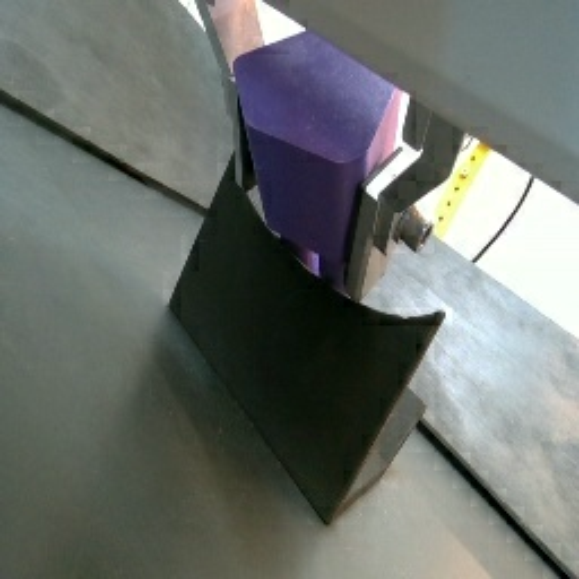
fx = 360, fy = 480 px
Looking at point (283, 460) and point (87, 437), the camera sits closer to point (87, 437).
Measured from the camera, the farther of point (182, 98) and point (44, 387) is point (182, 98).
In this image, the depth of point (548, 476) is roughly 303 millimetres.
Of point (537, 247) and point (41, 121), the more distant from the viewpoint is point (537, 247).
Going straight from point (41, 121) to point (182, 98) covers 177 millimetres.
